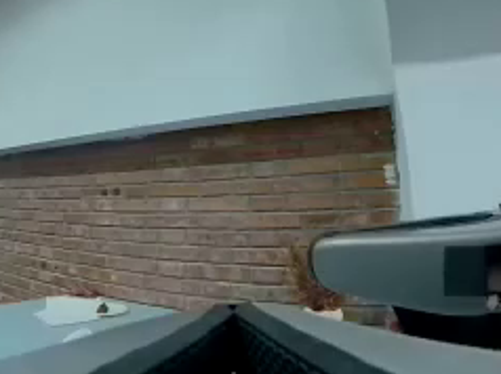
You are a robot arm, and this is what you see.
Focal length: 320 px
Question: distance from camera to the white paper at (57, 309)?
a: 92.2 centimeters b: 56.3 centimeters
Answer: a

